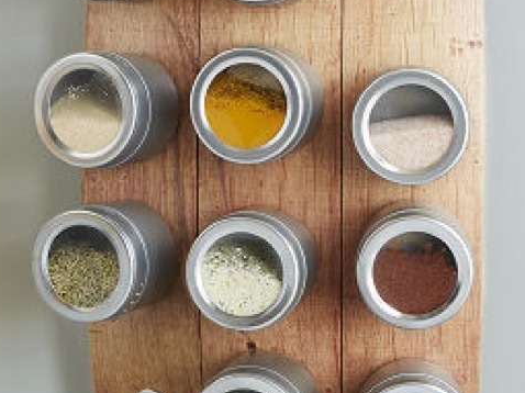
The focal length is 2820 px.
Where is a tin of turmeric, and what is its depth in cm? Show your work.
Location: (246, 107)
Edge pixels: (223, 69), (267, 142)
Apparent size = √((267 - 223)² + (142 - 69)²) = 85 px
Physical size ≈ 4.5 cm
Depth = focal length × physical size / apparent size = 2820 × 4.5 / 85 = 149.3 cm
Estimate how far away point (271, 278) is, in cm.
152.0
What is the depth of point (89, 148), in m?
1.529
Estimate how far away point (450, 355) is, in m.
1.560
